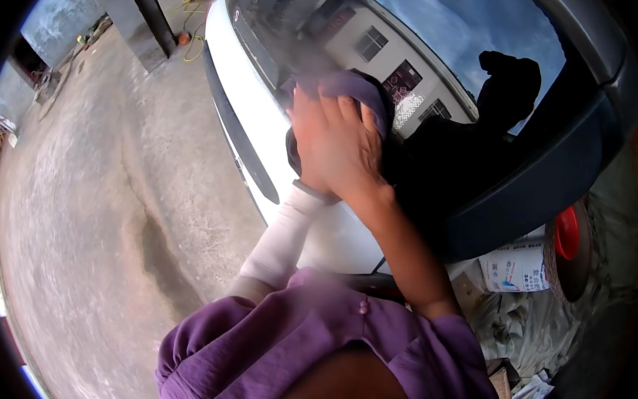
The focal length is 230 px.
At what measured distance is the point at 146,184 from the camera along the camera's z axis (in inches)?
57.31

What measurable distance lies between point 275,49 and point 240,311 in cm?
76.2

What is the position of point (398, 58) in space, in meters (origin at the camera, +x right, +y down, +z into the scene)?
(0.292, -0.525, 0.687)

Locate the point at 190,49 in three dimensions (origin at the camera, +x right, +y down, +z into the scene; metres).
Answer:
(-1.277, -1.457, 1.590)

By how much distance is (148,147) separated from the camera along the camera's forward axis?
1.457m

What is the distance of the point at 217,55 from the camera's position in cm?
49.5

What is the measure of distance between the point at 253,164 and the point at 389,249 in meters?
0.341

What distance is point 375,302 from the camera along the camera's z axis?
28.4 centimetres

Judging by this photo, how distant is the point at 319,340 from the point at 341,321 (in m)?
0.054

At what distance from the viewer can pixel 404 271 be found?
29.1 centimetres

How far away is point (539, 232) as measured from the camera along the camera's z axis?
1062mm

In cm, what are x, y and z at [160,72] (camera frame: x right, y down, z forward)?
(-156.7, -122.8, 155.9)

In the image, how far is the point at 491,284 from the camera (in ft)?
4.198

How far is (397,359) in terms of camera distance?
6.69 inches

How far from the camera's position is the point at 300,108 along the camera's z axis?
1.027 ft
